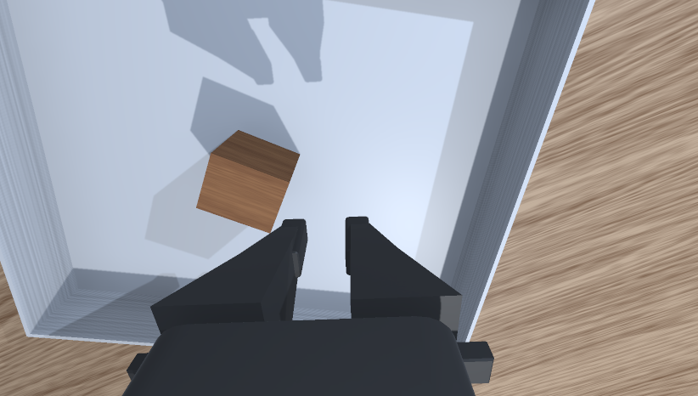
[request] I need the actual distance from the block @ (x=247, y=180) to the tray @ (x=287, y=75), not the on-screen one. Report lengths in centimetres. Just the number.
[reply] 7.3
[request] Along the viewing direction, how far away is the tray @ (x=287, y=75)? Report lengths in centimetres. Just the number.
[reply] 21.1
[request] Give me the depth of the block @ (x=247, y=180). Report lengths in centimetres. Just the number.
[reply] 18.4
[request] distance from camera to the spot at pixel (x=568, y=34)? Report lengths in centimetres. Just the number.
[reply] 16.8
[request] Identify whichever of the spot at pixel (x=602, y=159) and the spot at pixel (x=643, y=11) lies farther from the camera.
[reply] spot at pixel (x=602, y=159)
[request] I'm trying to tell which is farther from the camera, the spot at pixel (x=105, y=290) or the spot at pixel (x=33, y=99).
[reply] spot at pixel (x=105, y=290)
